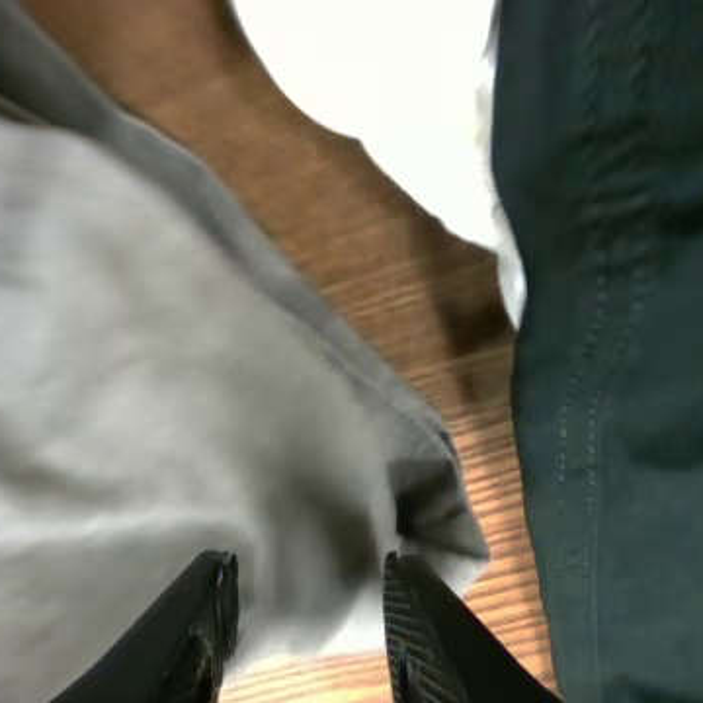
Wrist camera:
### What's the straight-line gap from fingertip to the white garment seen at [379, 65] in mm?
74 mm

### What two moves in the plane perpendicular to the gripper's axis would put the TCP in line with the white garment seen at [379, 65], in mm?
right by 9 mm, up by 71 mm

